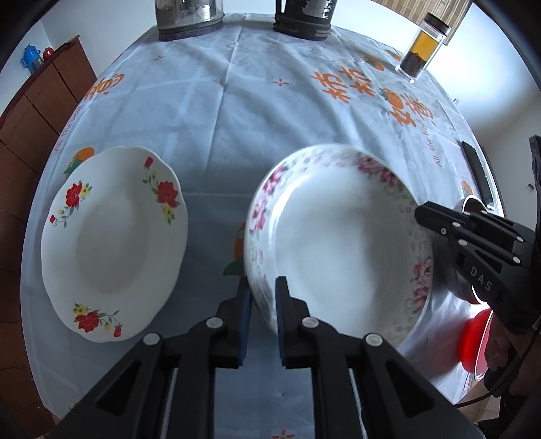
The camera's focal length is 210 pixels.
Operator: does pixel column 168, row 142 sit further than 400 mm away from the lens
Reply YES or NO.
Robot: NO
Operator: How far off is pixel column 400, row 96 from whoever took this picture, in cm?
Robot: around 27.1 cm
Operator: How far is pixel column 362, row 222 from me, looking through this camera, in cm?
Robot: around 17.6 cm
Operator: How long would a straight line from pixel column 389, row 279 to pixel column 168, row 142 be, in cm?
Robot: around 26.3 cm
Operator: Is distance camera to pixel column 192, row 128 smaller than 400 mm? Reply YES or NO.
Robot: YES
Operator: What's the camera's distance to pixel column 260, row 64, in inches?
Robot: around 9.6 in
